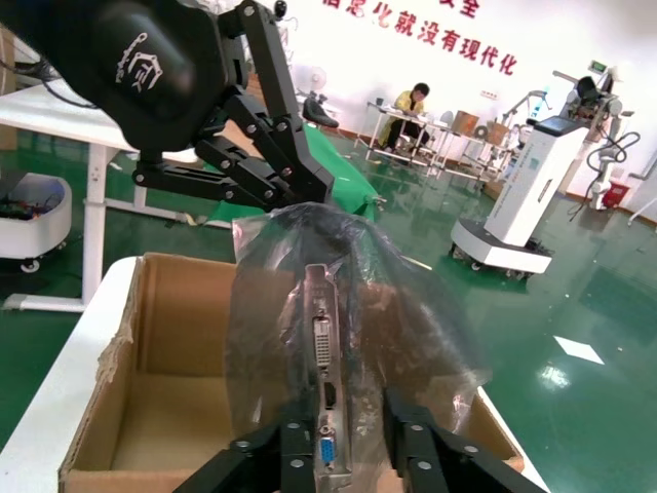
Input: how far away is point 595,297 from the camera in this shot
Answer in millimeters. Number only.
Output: 3315
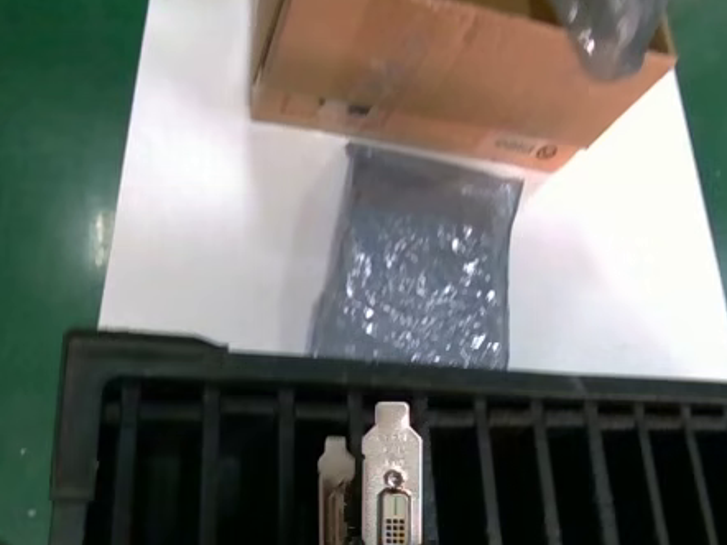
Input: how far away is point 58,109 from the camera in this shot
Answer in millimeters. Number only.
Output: 1261
